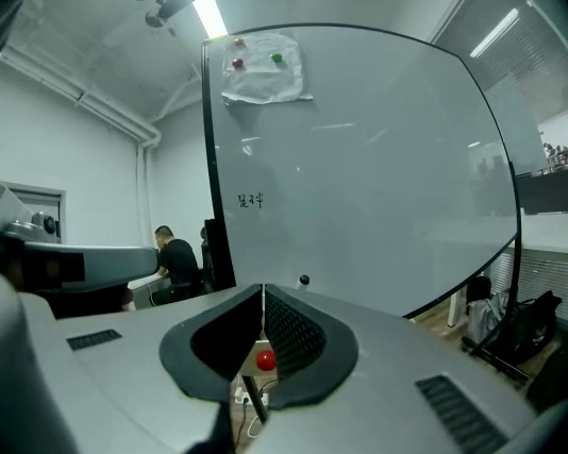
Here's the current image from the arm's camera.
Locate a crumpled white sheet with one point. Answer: [262, 70]
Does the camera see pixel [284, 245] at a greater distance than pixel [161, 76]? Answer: no
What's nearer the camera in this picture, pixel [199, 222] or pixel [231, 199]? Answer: pixel [231, 199]
